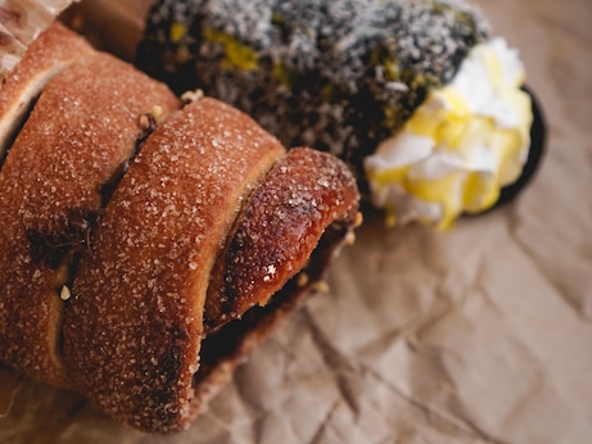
- the white whipped cream size along longest axis: 0.054 m
- which farther the white whipped cream vs the golden brown crust at (147, 240): the white whipped cream
